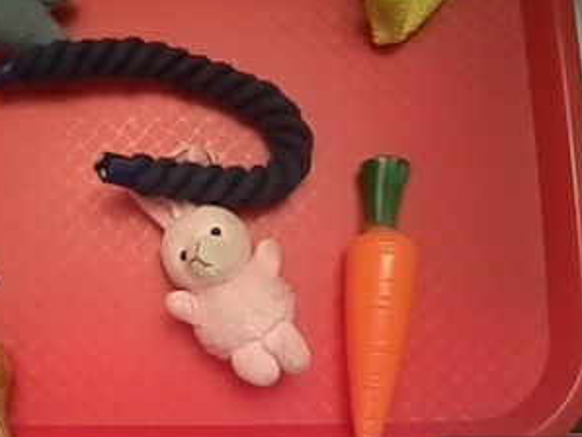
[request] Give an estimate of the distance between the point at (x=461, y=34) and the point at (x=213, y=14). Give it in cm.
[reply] That's roughly 11.8 centimetres.
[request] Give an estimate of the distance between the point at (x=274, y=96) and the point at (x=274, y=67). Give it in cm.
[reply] That's roughly 2.4 centimetres.
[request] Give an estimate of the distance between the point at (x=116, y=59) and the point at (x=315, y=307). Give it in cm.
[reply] That's roughly 14.1 centimetres.
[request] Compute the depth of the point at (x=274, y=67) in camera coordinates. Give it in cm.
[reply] It's 31.0 centimetres away.
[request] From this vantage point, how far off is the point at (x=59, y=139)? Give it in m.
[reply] Looks like 0.285 metres.
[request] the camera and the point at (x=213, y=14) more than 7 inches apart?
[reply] yes
